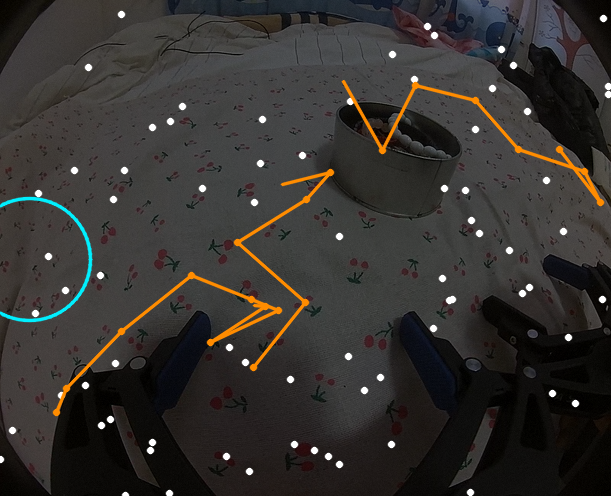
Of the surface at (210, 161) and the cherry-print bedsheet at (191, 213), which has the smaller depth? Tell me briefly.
I'd say the cherry-print bedsheet at (191, 213).
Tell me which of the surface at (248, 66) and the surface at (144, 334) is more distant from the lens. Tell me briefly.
The farther one is the surface at (248, 66).
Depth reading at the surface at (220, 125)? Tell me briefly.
It's 20.5cm away.
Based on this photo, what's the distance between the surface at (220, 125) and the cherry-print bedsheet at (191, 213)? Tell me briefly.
Roughly 12.6cm.
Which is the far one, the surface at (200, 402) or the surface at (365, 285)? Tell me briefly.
The surface at (365, 285), it's more distant.
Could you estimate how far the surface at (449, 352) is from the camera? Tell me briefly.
Estimated at 7.1cm.
